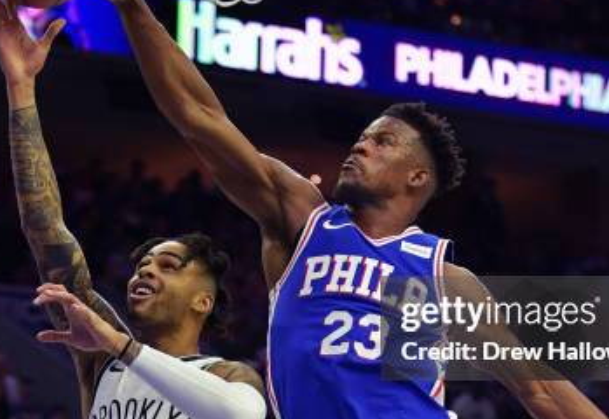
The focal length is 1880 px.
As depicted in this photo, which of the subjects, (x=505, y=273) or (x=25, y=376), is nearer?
(x=25, y=376)

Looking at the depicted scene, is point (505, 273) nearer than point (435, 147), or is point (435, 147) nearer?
point (435, 147)

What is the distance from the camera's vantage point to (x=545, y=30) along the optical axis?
68.1 feet

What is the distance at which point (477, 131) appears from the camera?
2193 cm

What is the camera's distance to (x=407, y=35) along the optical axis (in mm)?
18742

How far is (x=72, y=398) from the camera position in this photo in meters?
16.0

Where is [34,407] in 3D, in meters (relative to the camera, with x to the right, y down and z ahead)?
(-2.17, 1.59, 15.10)

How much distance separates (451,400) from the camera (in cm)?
1711

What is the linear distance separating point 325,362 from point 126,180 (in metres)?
15.4

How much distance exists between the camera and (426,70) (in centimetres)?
1878

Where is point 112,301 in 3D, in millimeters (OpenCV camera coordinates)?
(-1696, 810, 16641)

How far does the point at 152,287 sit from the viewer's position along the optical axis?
5.16 meters

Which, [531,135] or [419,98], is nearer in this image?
[419,98]

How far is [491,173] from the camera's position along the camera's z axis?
24636 mm

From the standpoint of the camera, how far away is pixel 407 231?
16.9 feet

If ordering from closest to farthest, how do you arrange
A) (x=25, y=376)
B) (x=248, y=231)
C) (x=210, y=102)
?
(x=210, y=102)
(x=25, y=376)
(x=248, y=231)

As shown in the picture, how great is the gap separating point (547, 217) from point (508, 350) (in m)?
20.1

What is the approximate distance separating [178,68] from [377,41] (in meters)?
13.7

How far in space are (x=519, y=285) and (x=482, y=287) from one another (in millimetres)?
12297

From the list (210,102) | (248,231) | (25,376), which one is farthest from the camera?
(248,231)

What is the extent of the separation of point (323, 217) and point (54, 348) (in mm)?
11499

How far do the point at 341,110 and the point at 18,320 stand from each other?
6506 millimetres

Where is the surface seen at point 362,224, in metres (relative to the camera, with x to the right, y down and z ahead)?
(0.16, 0.04, 5.10)
